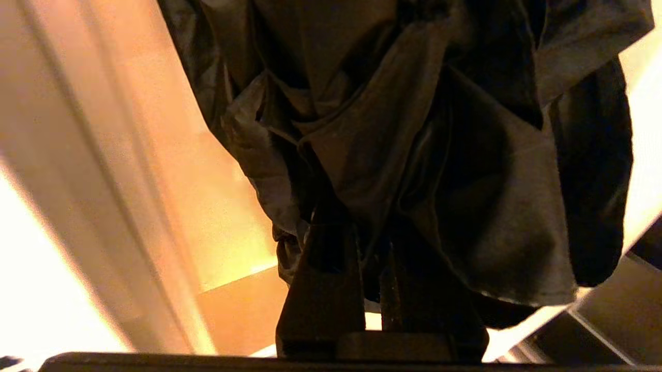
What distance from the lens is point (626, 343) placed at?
2.042ft
